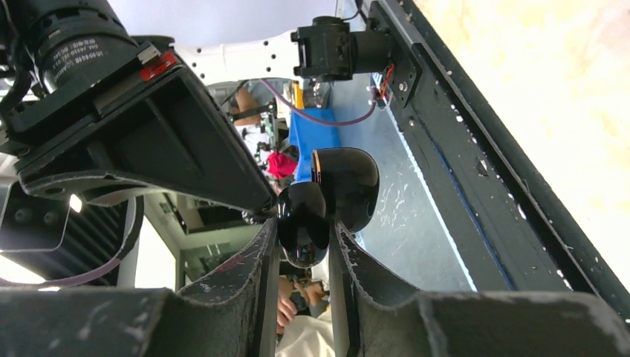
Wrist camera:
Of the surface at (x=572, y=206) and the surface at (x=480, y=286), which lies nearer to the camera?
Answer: The surface at (x=572, y=206).
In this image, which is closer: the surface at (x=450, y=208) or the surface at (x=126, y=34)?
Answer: The surface at (x=126, y=34).
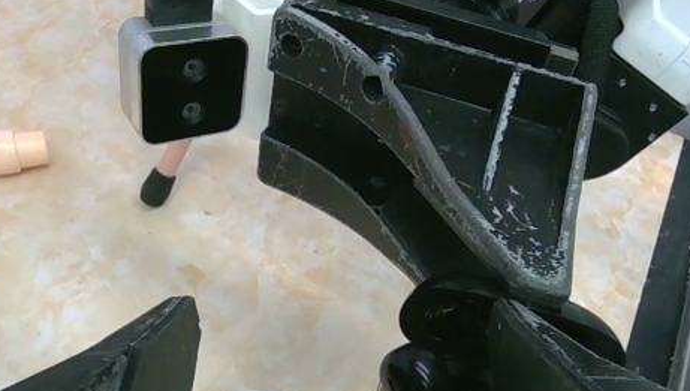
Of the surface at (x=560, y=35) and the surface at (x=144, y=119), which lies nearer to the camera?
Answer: The surface at (x=144, y=119).
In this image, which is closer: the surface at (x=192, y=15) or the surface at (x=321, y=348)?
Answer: The surface at (x=192, y=15).
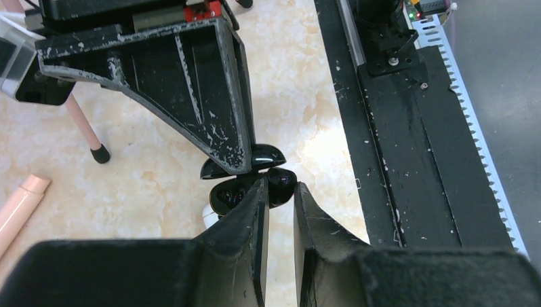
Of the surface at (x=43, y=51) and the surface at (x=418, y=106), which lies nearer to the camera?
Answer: The surface at (x=43, y=51).
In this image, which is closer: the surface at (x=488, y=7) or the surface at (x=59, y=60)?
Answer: The surface at (x=59, y=60).
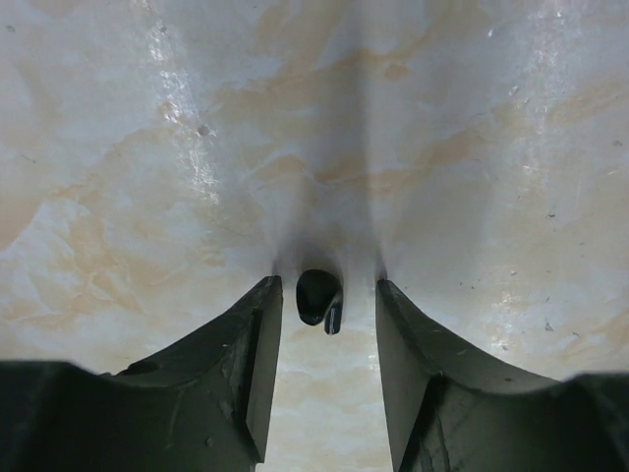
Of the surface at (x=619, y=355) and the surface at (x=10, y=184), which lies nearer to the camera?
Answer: The surface at (x=10, y=184).
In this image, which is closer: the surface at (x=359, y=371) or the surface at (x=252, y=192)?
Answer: The surface at (x=252, y=192).
